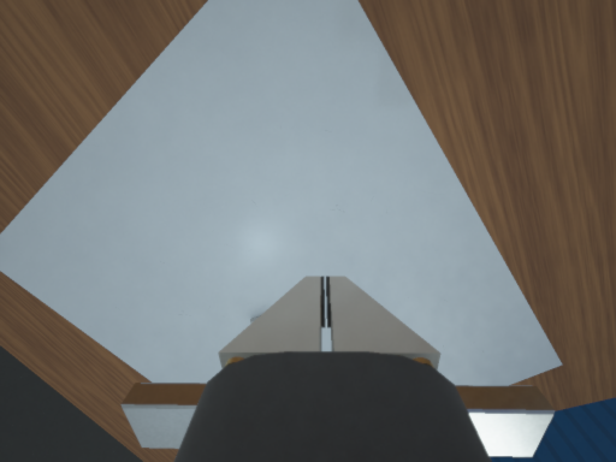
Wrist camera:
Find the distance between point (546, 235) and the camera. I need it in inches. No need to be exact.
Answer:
Around 8 inches.
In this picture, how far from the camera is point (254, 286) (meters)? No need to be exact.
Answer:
It's about 0.23 meters away.
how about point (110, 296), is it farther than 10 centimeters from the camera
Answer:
Yes
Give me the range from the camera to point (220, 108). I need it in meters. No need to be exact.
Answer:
Close to 0.18 meters.
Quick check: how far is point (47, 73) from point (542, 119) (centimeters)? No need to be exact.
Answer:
Around 31 centimeters, point to point.
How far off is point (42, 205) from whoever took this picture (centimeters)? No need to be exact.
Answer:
Somewhere near 21 centimeters.
